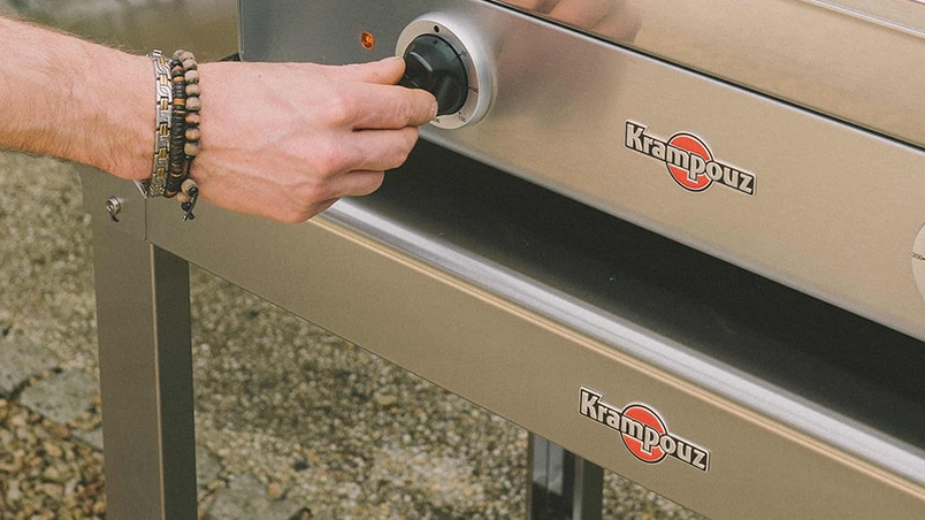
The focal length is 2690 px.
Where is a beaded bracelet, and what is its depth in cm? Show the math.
Location: (160, 123)
Opposite edges: (159, 193), (162, 54)
Apparent span = sqrt((162 - 159)**2 + (193 - 54)**2) = 139 px
Physical span ~ 7.7 cm
Distance = focal length * physical span / apparent span = 2690 * 7.7 / 139 = 149.0 cm
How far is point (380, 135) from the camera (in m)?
1.478
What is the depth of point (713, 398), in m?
1.405
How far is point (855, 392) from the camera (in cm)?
139.4
